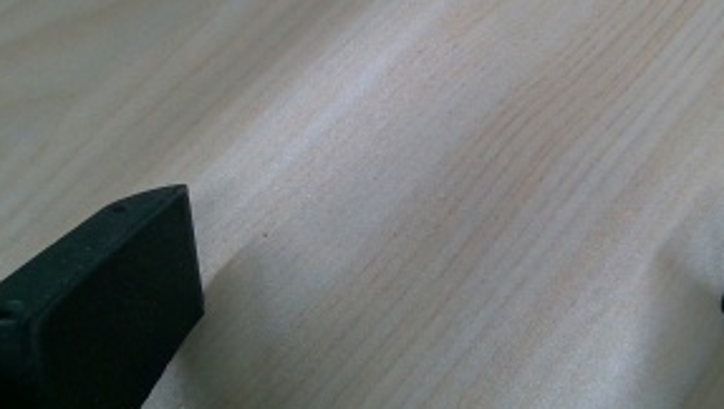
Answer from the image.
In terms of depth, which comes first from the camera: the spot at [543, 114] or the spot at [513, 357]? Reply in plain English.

Out of the spot at [543, 114] and the spot at [513, 357], closest to the camera is the spot at [513, 357].

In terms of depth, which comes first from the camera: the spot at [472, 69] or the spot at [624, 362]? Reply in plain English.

Out of the spot at [472, 69] and the spot at [624, 362], closest to the camera is the spot at [624, 362].

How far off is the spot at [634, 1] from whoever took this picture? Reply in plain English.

The depth of the spot at [634, 1] is 16.5 cm.

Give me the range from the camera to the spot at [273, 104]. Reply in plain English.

The camera is separated from the spot at [273, 104] by 16.5 cm.

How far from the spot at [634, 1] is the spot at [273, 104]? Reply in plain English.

The distance separating the spot at [273, 104] and the spot at [634, 1] is roughly 11.9 cm.

